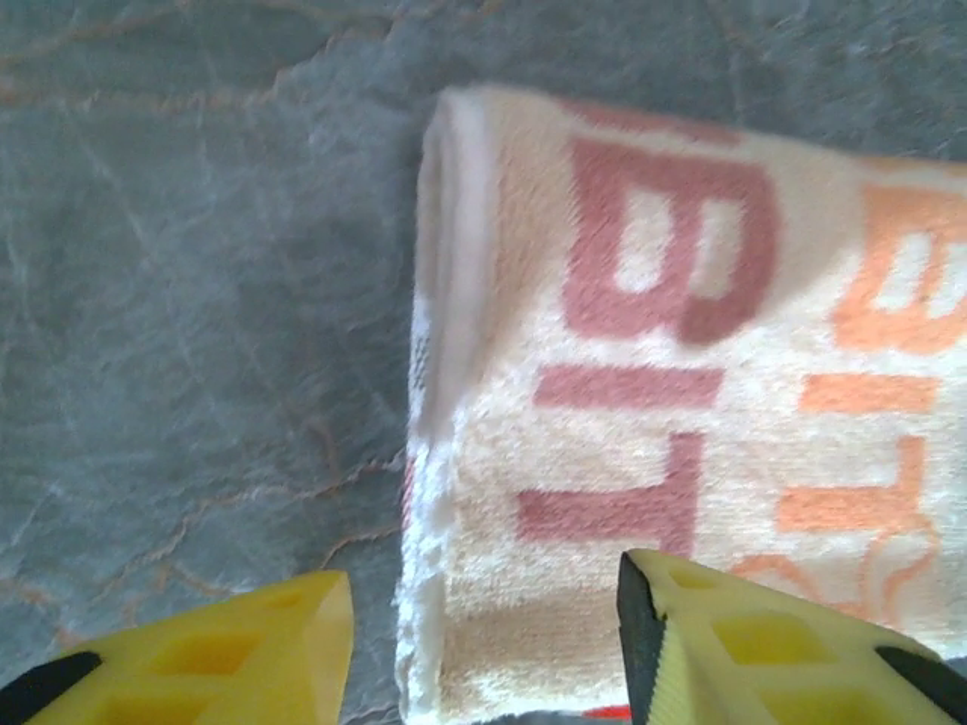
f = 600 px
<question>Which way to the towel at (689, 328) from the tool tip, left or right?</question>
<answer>Right</answer>
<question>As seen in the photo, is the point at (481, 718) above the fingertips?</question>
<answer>No</answer>
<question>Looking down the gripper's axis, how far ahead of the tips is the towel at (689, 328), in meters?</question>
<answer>0.036 meters</answer>
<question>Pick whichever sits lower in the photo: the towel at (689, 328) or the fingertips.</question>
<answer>The fingertips</answer>
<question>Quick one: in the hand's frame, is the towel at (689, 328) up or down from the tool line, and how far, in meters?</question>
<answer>Up 0.029 meters</answer>
